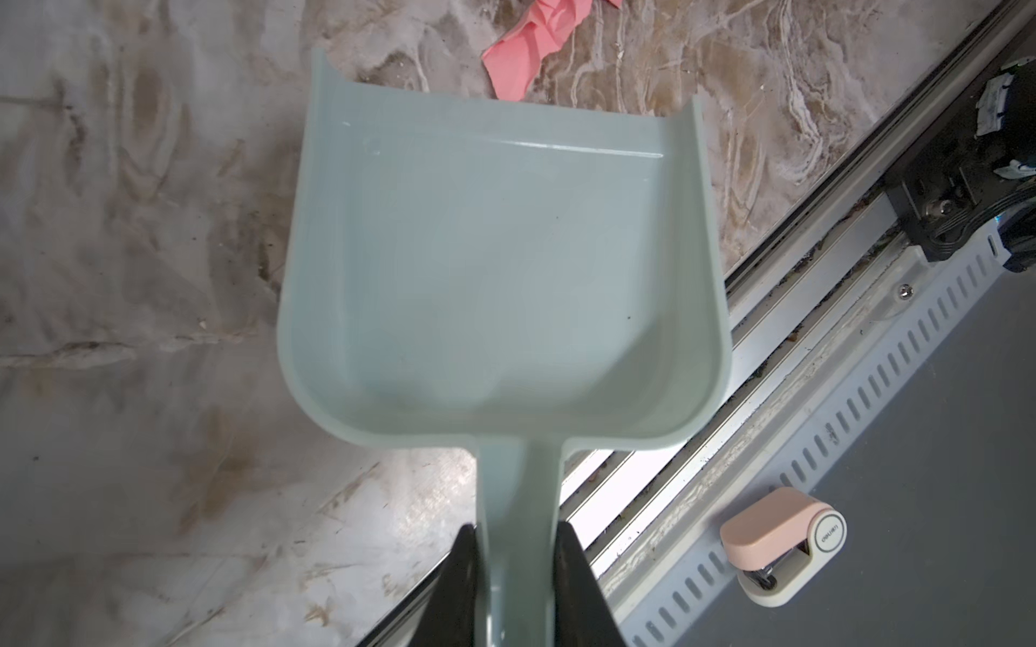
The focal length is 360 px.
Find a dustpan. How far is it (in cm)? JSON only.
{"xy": [505, 302], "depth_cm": 11.9}
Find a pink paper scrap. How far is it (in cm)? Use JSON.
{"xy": [544, 28], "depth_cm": 18.4}
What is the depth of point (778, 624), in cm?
24.0
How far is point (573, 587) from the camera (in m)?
0.071
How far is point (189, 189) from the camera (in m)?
0.158
